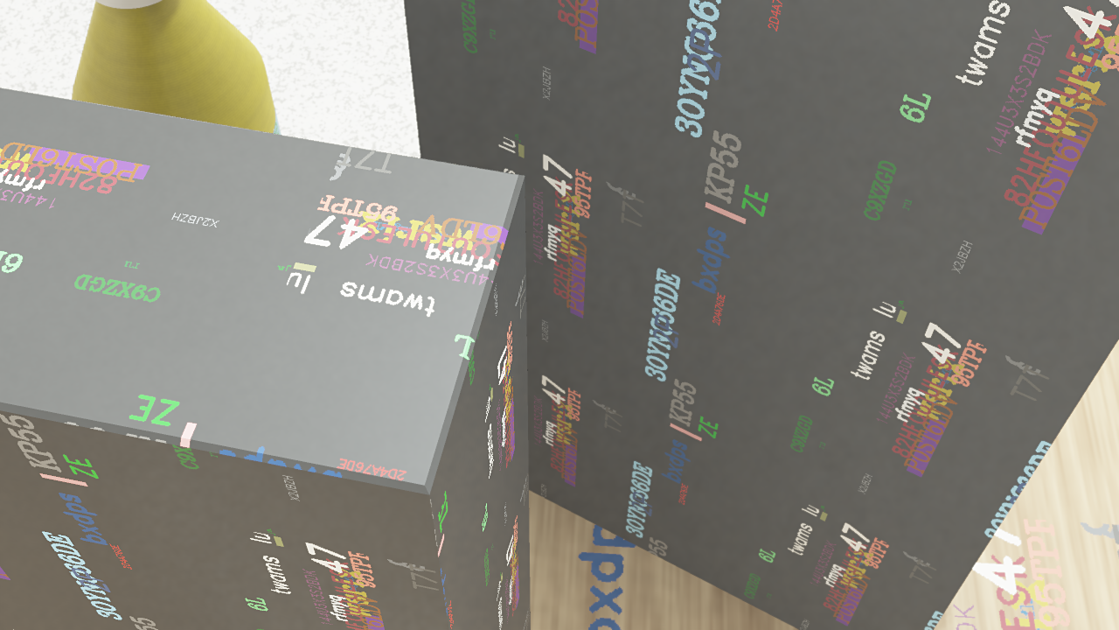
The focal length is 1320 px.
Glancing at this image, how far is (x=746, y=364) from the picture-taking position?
36.0 centimetres

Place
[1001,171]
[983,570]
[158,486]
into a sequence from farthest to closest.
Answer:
[983,570]
[1001,171]
[158,486]

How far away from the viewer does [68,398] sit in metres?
0.172

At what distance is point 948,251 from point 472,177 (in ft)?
0.446

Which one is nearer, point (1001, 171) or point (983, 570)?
point (1001, 171)

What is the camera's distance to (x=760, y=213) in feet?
1.023

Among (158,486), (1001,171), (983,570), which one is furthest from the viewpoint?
(983,570)

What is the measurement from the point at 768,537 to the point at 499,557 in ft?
0.642

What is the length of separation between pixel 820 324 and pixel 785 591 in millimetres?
148

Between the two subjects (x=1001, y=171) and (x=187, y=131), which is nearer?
(x=187, y=131)

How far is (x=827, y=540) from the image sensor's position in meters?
0.407

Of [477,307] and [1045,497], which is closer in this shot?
[477,307]

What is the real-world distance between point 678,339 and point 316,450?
210 mm

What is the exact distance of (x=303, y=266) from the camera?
185 mm

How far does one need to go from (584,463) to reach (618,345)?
0.080 metres

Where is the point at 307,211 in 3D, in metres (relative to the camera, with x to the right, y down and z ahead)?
(-0.036, -0.015, 0.191)

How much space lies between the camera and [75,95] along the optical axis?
1.374 feet

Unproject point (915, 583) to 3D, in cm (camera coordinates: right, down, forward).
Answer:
(10.8, 8.1, 39.9)

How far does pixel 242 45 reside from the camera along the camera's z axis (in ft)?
1.387

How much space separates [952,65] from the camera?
0.252 meters

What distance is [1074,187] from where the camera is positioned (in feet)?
0.847

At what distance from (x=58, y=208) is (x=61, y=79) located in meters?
1.512

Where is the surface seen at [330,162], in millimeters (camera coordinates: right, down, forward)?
(-34, -23, 196)
